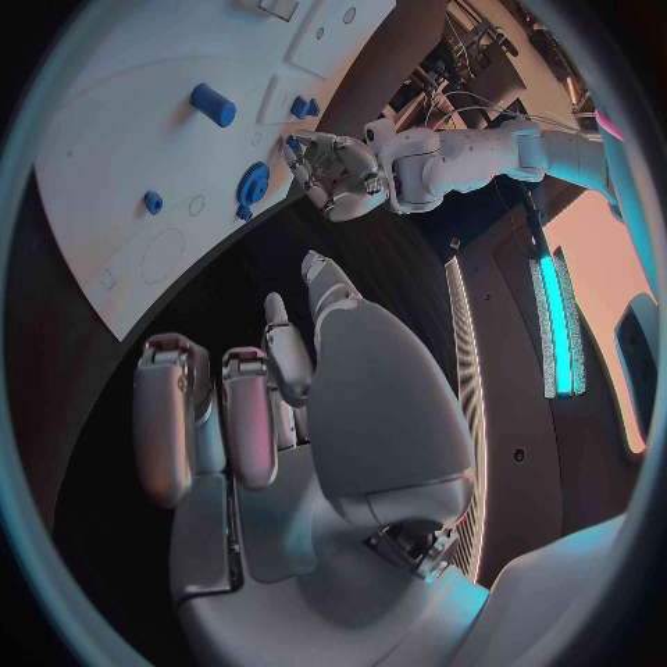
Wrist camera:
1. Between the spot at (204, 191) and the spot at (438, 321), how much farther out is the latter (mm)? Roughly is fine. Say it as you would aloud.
one thousand six hundred seventy-seven millimetres
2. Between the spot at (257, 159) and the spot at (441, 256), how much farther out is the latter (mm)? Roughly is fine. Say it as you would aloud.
two thousand four hundred eighty-three millimetres
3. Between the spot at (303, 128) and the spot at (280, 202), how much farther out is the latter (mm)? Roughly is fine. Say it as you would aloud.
one hundred seventy-six millimetres
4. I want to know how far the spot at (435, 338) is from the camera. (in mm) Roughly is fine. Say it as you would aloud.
one thousand six hundred sixty-four millimetres
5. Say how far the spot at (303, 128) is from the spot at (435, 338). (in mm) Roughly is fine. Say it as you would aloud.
one thousand eight hundred twenty-two millimetres
